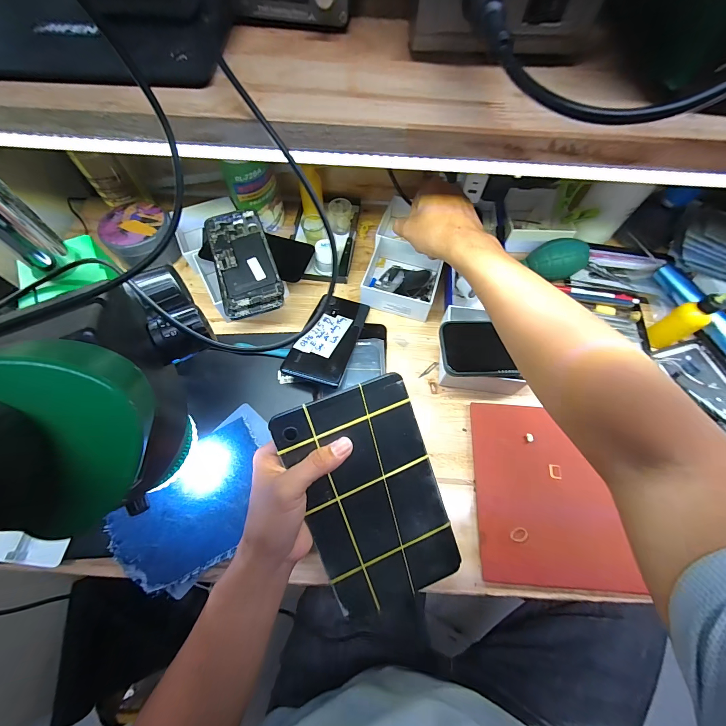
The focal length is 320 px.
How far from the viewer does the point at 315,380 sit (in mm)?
383

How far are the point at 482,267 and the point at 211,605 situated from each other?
0.37 metres

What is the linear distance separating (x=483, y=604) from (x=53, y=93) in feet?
3.81

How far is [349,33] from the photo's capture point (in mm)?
228

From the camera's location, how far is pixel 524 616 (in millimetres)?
534

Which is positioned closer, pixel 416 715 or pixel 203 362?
pixel 416 715

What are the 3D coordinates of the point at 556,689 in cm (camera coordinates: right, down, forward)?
(26.1, 43.9, 43.4)

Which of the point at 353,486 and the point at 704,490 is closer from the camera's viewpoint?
the point at 704,490

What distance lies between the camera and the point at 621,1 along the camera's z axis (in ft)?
0.73

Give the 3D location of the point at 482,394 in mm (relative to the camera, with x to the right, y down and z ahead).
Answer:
(159, 41, 431)

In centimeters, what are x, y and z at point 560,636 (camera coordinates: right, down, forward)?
(28.5, 39.5, 46.6)

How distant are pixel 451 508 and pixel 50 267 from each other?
17.30 inches

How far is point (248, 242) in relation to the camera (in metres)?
0.45

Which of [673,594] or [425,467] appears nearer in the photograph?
[673,594]

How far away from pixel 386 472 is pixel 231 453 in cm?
18.5

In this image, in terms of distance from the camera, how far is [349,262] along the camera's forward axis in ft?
1.70

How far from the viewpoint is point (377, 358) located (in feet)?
1.43

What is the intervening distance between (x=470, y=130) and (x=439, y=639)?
1.11 metres

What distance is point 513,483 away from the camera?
1.244ft

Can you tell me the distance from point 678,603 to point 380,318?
0.39 m

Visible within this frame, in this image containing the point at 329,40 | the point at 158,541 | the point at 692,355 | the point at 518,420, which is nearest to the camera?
the point at 329,40

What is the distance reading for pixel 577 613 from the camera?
1.675 feet

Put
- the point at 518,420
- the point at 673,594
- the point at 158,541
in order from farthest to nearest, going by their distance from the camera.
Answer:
the point at 518,420 > the point at 158,541 > the point at 673,594
